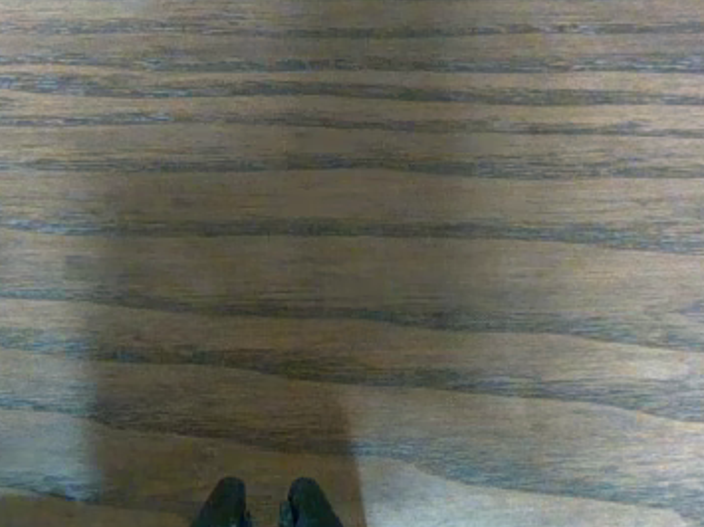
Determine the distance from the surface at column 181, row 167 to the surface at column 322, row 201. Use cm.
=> Estimated: 2.7 cm.
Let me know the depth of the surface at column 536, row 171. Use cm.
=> The camera is 12.7 cm from the surface at column 536, row 171.
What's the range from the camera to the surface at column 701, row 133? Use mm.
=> Around 132 mm.
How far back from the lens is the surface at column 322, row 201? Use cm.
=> That's 12.0 cm.
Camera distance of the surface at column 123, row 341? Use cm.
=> 11.4 cm.
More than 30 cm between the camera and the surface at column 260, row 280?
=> nope
